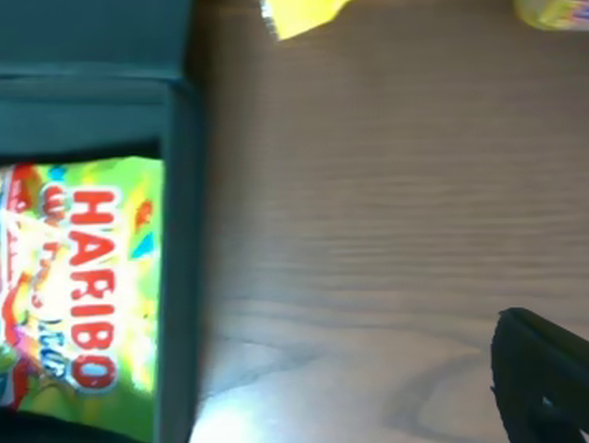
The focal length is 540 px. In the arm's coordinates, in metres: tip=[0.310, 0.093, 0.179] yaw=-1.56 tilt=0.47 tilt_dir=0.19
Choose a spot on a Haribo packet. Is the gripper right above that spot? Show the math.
Haribo packet: at (0, 276)
Going straight down, the gripper lands at: (260, 234)
Offset right in the image ~ -0.132 m
Offset up in the image ~ -0.021 m
Image right, in the arm's axes = (cos(yaw), sin(yaw)) = (cos(-1.56), sin(-1.56)) = (0.011, -1.000)
Image up, in the arm's axes = (-sin(yaw), cos(yaw)) = (1.000, 0.011)
Move = offset right * image right + offset up * image up = -0.132 * (0.011, -1.000) + (-0.021) * (1.000, 0.011) = (-0.022, 0.132) m
Goal = tip + move = (0.310, 0.093) + (-0.022, 0.132) = (0.288, 0.225) m
Distance to move = sqrt((-0.022)**2 + 0.132**2) = 0.134 m
Lined up (within 0.02 m)? 0.134 >= 0.02, so no
